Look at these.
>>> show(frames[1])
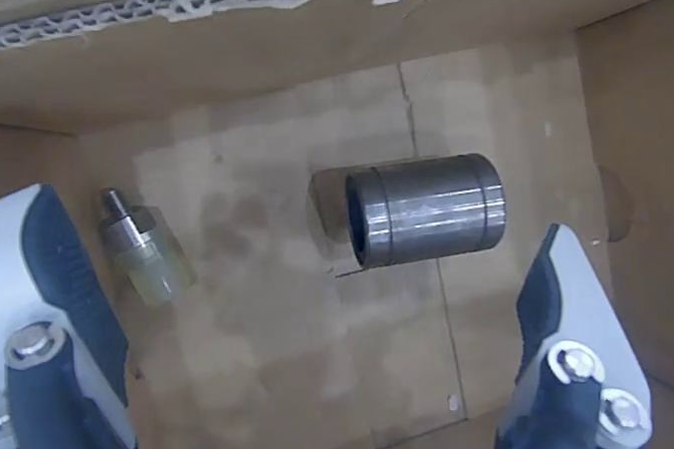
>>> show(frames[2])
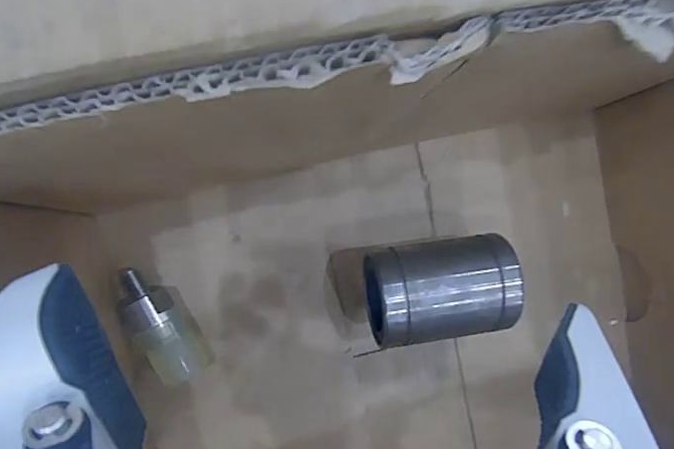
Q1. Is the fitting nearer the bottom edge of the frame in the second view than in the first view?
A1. yes

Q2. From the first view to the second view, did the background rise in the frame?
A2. no

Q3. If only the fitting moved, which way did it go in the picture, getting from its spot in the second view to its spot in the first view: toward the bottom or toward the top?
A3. toward the top

